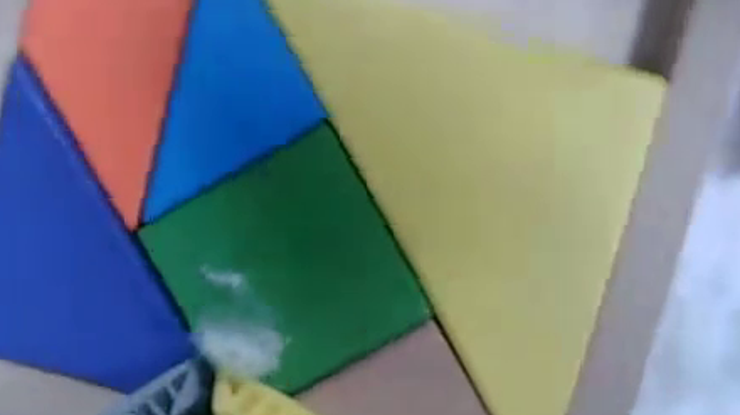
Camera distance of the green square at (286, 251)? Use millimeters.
144 millimeters.

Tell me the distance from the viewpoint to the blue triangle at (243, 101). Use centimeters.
14.3 centimeters.

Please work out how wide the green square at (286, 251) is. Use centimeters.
4.2 centimeters.

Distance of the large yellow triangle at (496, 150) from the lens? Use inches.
5.6 inches.

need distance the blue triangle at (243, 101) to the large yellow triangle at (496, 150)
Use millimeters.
48 millimeters.

